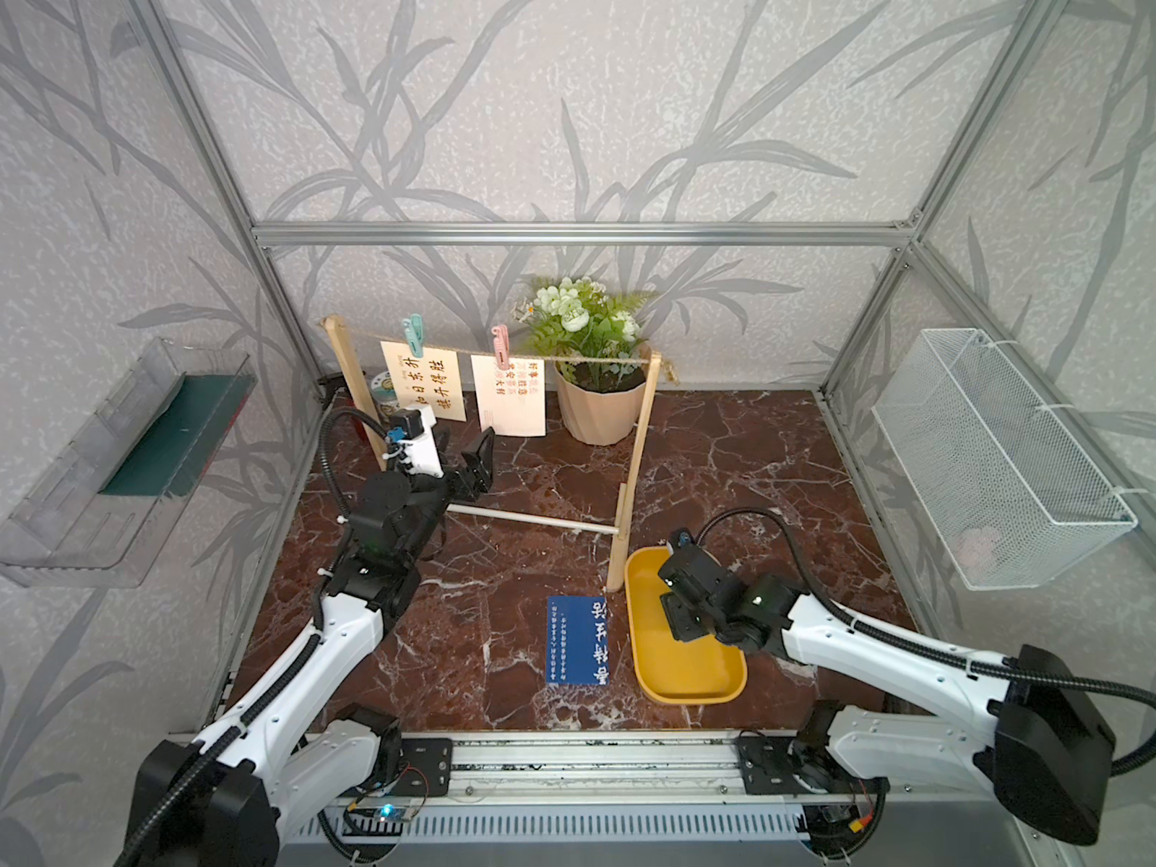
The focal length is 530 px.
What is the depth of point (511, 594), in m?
0.921
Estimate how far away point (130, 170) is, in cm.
71.4
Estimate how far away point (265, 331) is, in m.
1.039
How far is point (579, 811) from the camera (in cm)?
72.3
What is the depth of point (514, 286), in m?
1.068
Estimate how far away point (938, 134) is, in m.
0.852
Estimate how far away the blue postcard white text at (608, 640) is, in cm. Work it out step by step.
Physical size ≈ 13.6 cm
Opposite edges: (607, 597), (610, 684)
Apparent size = √((610 - 607)² + (684 - 597)²) = 87 px
Depth = focal length × physical size / apparent size = 530 × 13.6 / 87 = 82.9 cm
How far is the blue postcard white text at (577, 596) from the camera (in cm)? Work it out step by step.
Physical size ≈ 10.2 cm
Opposite edges: (547, 596), (607, 597)
Apparent size = √((607 - 547)² + (597 - 596)²) = 60 px
Depth = focal length × physical size / apparent size = 530 × 10.2 / 60 = 90.1 cm
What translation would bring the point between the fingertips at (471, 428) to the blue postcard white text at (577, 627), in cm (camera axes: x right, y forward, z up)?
15.5, 13.1, -32.8
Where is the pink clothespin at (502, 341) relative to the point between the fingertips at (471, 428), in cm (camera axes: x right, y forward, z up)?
5.4, -11.2, 10.2
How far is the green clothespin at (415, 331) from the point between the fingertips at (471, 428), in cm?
16.2
